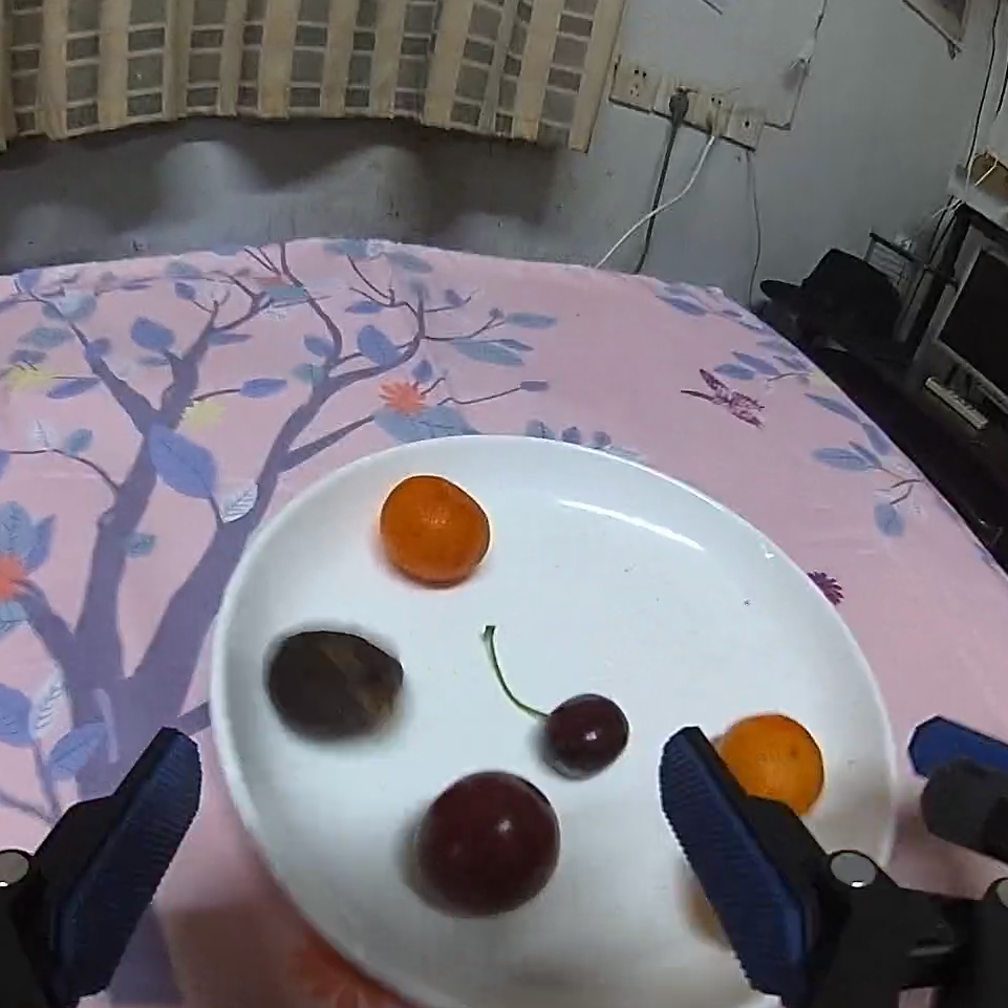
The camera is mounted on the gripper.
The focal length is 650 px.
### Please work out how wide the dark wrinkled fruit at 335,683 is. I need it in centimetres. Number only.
4.1

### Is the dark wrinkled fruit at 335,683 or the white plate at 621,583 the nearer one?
dark wrinkled fruit

